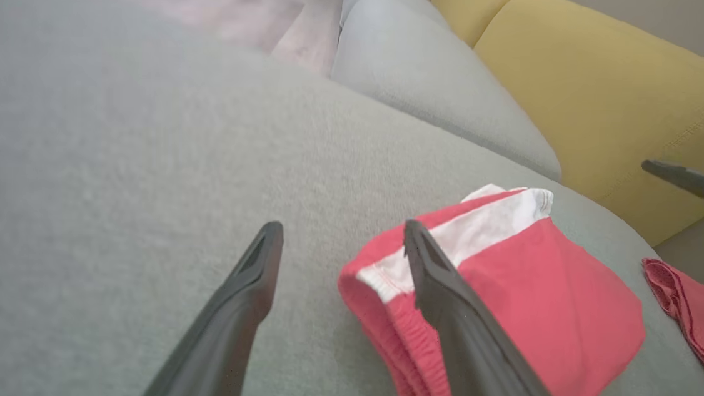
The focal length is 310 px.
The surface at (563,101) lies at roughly 88cm from the camera.
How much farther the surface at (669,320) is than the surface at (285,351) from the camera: 20cm.
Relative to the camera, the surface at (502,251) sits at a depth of 26cm.
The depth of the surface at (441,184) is 32cm.
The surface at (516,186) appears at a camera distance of 41cm.
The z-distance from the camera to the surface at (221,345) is 6cm.
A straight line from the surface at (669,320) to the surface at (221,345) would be 52cm long.
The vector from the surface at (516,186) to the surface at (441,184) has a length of 15cm.
